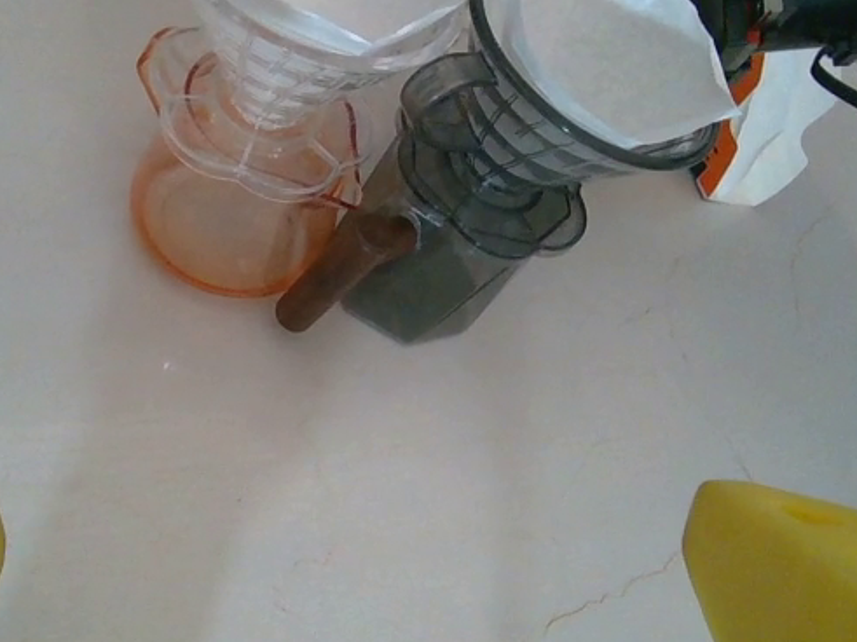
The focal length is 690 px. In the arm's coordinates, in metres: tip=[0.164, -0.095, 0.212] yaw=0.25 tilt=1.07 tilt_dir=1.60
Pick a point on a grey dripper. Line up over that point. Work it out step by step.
Grey dripper: at (507, 210)
Going straight down, the gripper lands at: (151, 638)
Gap right in the picture ~ 0.106 m
Gap up in the picture ~ 0.145 m
Picture right, in the arm's axes = (cos(yaw), sin(yaw)) = (cos(0.25), sin(0.25)) = (0.969, 0.247)
Picture up, in the arm's axes = (-sin(yaw), cos(yaw)) = (-0.247, 0.969)
Move = gap right * picture right + gap up * picture up = 0.106 * (0.969, 0.247) + 0.145 * (-0.247, 0.969) = (0.067, 0.167) m
Target = tip + move = (0.164, -0.095) + (0.067, 0.167) = (0.231, 0.072) m
Distance to move = sqrt(0.067**2 + 0.167**2) = 0.180 m
Lined up to begin with (within 0.02 m)? 0.180 >= 0.02, so no
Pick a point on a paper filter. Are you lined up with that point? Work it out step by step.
Paper filter: at (594, 35)
Going straight down, the gripper lands at: (151, 638)
Gap right in the picture ~ 0.111 m
Gap up in the picture ~ 0.180 m
Picture right, in the arm's axes = (cos(yaw), sin(yaw)) = (cos(0.25), sin(0.25)) = (0.969, 0.247)
Picture up, in the arm's axes = (-sin(yaw), cos(yaw)) = (-0.247, 0.969)
Move = gap right * picture right + gap up * picture up = 0.111 * (0.969, 0.247) + 0.180 * (-0.247, 0.969) = (0.063, 0.202) m
Target = tip + move = (0.164, -0.095) + (0.063, 0.202) = (0.227, 0.107) m
Distance to move = sqrt(0.063**2 + 0.202**2) = 0.212 m
Lined up (within 0.02 m)? 0.212 >= 0.02, so no
